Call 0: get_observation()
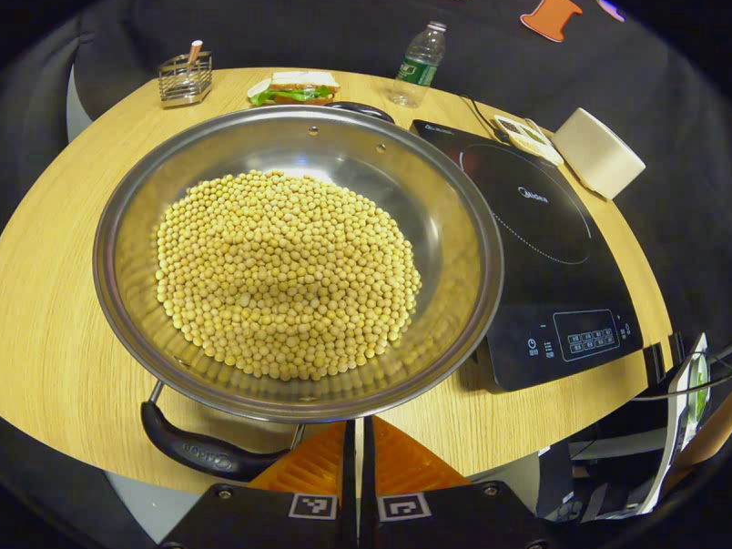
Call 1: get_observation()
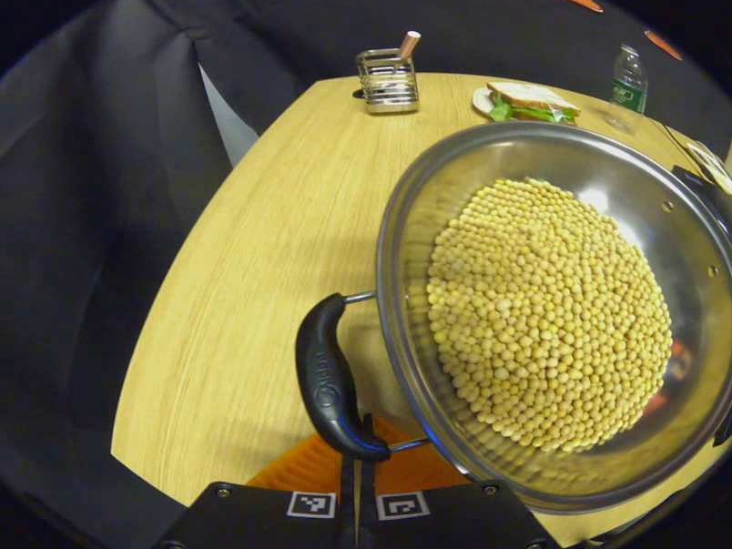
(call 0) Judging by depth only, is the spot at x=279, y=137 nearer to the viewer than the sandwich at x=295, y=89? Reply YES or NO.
YES

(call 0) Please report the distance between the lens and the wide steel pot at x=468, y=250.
17.2 centimetres

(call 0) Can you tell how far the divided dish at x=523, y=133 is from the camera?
41.8 centimetres

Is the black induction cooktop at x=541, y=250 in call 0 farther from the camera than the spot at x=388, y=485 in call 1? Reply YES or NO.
YES

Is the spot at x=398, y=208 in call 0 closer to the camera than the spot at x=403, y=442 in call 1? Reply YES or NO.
NO

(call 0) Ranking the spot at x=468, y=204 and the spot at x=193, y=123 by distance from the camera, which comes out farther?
The spot at x=193, y=123

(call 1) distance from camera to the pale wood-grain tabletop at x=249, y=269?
20.6 centimetres

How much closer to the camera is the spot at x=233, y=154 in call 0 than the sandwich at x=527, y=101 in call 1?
4.0 centimetres

